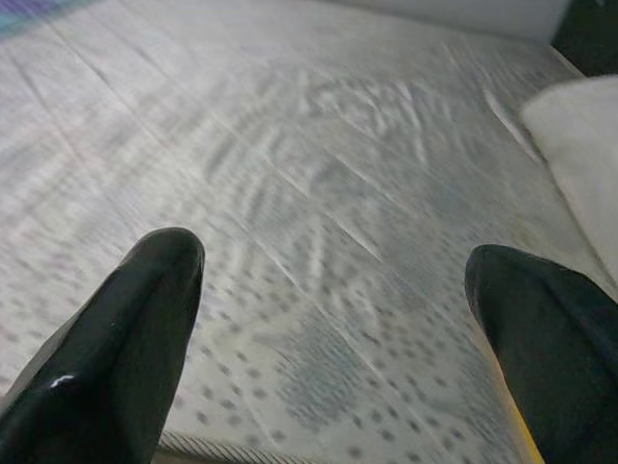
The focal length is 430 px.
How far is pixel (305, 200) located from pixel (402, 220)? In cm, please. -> around 12 cm
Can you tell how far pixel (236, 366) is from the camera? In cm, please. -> around 32 cm
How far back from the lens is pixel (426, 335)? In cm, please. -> around 38 cm
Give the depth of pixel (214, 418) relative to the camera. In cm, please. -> around 29 cm
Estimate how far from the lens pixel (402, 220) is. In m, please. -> around 0.50 m
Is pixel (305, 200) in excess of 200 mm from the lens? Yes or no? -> yes
